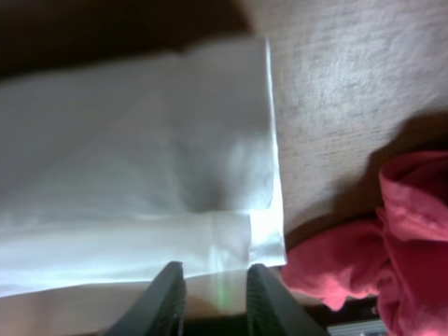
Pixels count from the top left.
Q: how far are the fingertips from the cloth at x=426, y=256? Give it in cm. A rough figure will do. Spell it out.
Eleven centimetres
